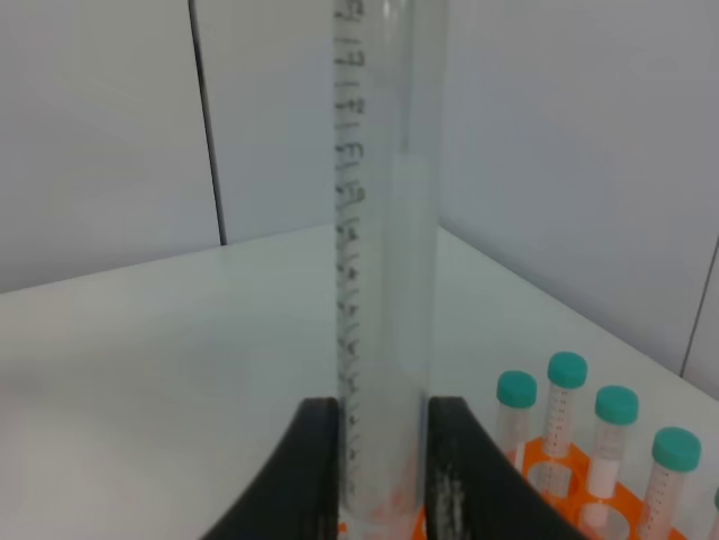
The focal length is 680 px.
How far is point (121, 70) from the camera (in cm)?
66.7
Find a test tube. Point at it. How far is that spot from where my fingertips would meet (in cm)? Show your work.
Where the fingertips would meet: at (376, 441), depth ~ 12.0 cm
Test tube: at (518, 385), depth ~ 36.8 cm
Forward = object depth - fingertip depth = 36.8 - 12.0 = 24.8 cm
Right of the fingertips ~ 8.1 cm
Down from the fingertips ~ 3.1 cm
Total distance = sqrt(forward**2 + right**2 + down**2) = sqrt(24.8**2 + 8.1**2 + 3.1**2) = 26.3 cm
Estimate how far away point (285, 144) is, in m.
0.785
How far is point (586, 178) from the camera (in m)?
0.656
